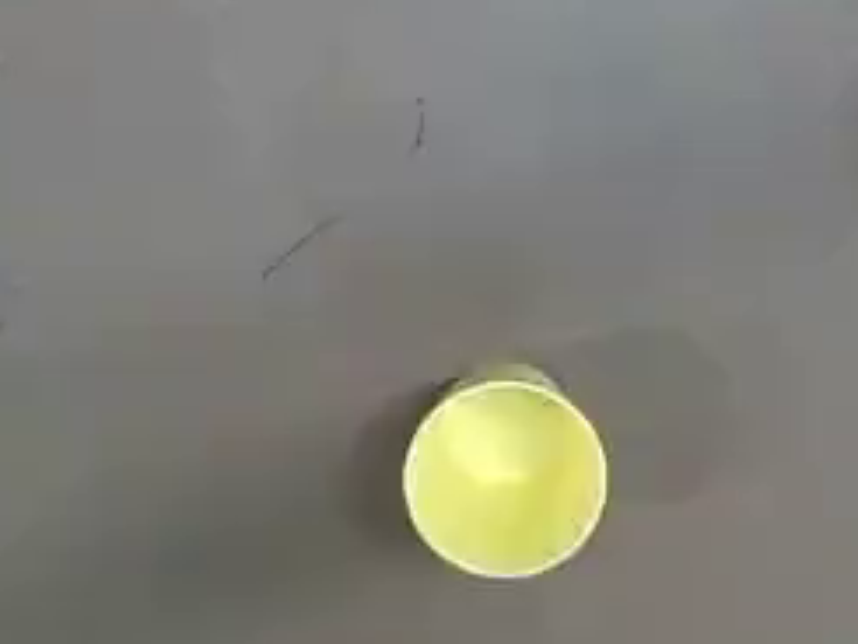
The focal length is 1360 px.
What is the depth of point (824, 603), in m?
0.601
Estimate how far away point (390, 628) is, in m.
0.598
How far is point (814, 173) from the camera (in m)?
0.585
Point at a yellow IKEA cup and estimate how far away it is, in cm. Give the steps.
Location: (506, 474)
Opposite edges: (432, 551), (576, 407)
Apparent size = √((576 − 432)² + (551 − 407)²) = 204 px
Actual size ≈ 8.2 cm
Depth = focal length × actual size ÷ apparent size = 1360 × 8.2 ÷ 204 = 54.7 cm
